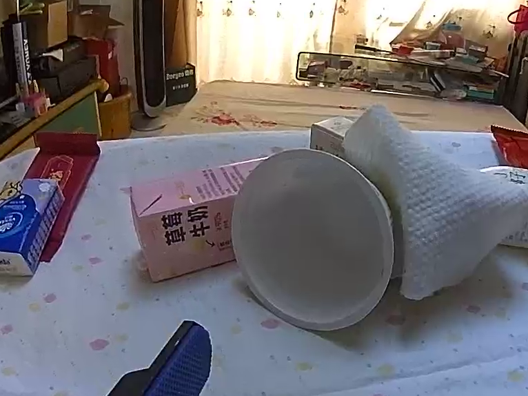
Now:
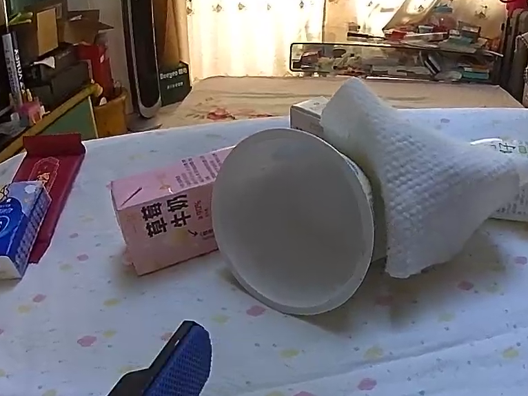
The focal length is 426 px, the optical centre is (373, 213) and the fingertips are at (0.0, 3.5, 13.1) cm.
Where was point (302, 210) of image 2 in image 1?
[324, 230]
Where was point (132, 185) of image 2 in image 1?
[151, 193]
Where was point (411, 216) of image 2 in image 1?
[429, 241]
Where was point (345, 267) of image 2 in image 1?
[362, 286]
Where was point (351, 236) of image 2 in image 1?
[370, 257]
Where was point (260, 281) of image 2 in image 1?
[276, 294]
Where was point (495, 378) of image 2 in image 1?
out of view
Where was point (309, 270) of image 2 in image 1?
[325, 287]
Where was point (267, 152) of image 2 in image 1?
[288, 170]
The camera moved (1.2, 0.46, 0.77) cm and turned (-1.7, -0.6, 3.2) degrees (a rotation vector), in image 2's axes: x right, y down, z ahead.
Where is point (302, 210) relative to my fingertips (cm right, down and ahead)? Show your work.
In image 1: (324, 230)
Lens distortion: small
Corrected for the turn = (324, 230) rotated by (1.7, 0.6, -3.2) degrees = (329, 220)
Parallax in x = 329 - 302 = 27 px
Pixels from centre = 329 - 373 = -44 px
Depth = (focal length * move right - pixels from centre * move ahead) / parallax = (426 * 1.2 - (-44) * 0.77) / 27 = (511.2 - (-33.88)) / 27 = 545.08 / 27 = 20.2 cm
Right of the camera = (x - centre x) * depth / focal length = (302 - 373) * 20.2 / 426 = -3.4 cm
Down from the camera = (y - centre y) * depth / focal length = (210 - 213) * 20.2 / 426 = -0.1 cm
Offset = (right, down, depth) - fingertips = (-3.4, -0.1, 20.2) - (0.0, 3.5, 13.1) = (-3.4, -3.6, 7.1) cm
Would closing now pinch that exact spot? no
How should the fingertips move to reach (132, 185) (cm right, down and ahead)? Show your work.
In image 1: (151, 193)
Lens distortion: too large to triangulate
Estimated depth ≈ 21.9 cm
Right of the camera ≈ -14.0 cm
Down from the camera ≈ -1.6 cm
Offset = (right, down, depth) - fingertips = (-14.0, -1.6, 21.9) - (0.0, 3.5, 13.1) = (-14.0, -5.1, 8.8) cm
Would closing now pinch that exact spot? no
